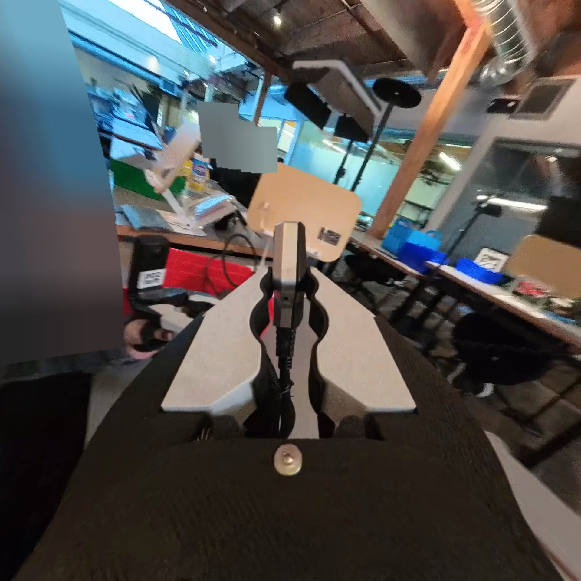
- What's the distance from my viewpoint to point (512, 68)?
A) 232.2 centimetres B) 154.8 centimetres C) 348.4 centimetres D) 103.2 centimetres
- A
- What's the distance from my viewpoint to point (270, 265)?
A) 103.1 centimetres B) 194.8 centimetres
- A
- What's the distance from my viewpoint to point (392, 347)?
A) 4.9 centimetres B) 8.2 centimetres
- B
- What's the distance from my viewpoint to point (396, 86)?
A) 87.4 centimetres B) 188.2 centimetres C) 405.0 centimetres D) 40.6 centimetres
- B
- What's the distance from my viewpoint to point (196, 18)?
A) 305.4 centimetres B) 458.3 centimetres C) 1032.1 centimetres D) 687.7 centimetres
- B
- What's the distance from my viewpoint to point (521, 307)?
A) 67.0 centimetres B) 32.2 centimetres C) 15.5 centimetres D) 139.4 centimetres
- D
